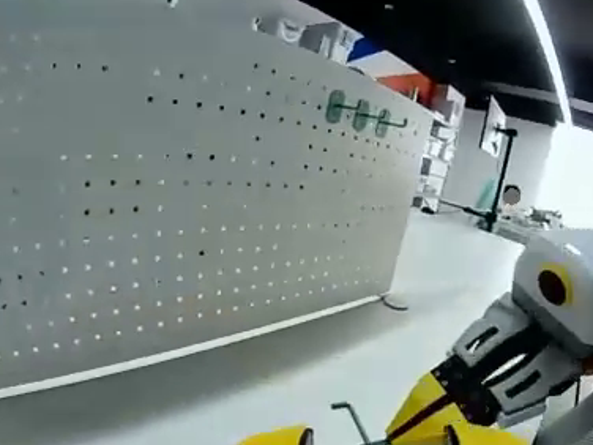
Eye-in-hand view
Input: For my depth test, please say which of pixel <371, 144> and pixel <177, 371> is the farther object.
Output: Pixel <371, 144>.
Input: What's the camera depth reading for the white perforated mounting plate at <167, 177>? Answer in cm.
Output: Roughly 31.1 cm.
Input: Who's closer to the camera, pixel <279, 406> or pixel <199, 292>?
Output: Pixel <279, 406>.
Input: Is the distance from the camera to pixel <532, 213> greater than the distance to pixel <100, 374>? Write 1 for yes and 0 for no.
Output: 1
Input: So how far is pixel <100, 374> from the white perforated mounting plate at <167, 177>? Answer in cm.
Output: Roughly 22.5 cm.
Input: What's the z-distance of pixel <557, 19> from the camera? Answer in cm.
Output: Roughly 198.9 cm.
